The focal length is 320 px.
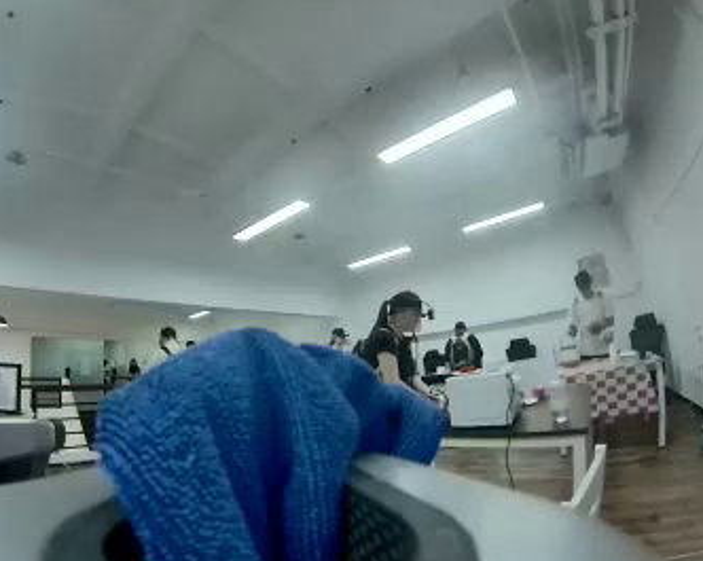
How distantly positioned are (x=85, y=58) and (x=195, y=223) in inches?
116.83

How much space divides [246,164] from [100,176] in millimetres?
1942

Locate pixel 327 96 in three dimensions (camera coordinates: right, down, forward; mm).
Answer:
(-178, -1831, 2926)

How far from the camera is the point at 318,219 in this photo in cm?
514.2

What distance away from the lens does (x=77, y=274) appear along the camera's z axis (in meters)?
3.203

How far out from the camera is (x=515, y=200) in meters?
5.003

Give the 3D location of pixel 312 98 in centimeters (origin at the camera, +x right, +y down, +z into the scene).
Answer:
(-32.7, -182.4, 292.7)

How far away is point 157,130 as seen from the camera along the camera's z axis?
2.817 metres

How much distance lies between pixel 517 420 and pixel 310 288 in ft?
16.406

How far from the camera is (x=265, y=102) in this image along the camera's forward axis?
9.389ft

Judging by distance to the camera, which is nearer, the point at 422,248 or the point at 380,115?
the point at 380,115

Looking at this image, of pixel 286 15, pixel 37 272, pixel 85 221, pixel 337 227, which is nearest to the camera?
pixel 286 15

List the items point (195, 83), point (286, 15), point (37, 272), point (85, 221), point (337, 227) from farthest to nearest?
point (337, 227) > point (85, 221) > point (37, 272) > point (195, 83) > point (286, 15)

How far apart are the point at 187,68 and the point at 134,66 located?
1.568 ft

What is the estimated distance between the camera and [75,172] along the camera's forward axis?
2884 mm

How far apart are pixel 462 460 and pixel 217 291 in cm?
403.6

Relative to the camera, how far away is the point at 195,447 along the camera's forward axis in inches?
2.42

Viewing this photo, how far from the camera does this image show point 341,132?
3425 mm

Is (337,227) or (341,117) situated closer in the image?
(341,117)

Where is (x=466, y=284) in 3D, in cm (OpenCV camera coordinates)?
(205.9, 7.4, 573.5)

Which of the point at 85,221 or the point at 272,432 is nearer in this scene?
the point at 272,432

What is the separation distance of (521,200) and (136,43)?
546.5 centimetres

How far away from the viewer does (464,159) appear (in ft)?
13.116
